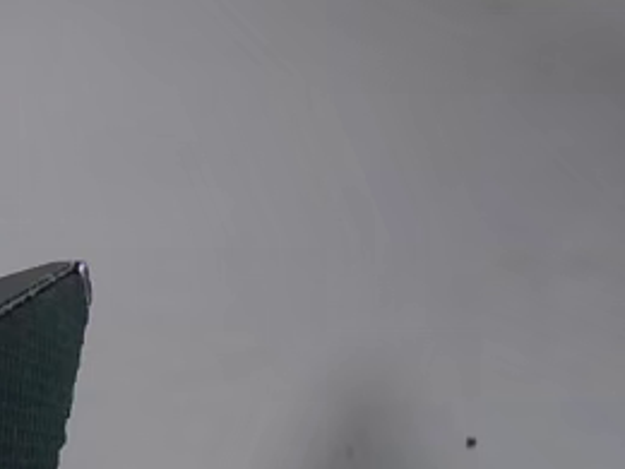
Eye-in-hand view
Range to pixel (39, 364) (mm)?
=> 89 millimetres
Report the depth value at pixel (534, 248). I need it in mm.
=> 185 millimetres
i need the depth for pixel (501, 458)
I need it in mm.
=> 149 millimetres
